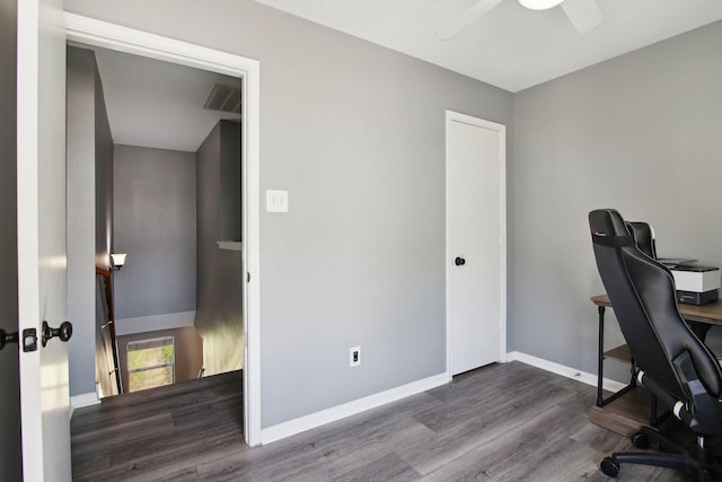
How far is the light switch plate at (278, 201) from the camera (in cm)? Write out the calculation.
Opposite edges: (277, 189), (277, 213)
True size ≈ 13.3 cm
Size in the image = 213 − 189 = 24 px
Focal length ≈ 360 px
Depth = focal length × true size / size in the image = 360 × 13.3 / 24 = 199.5 cm
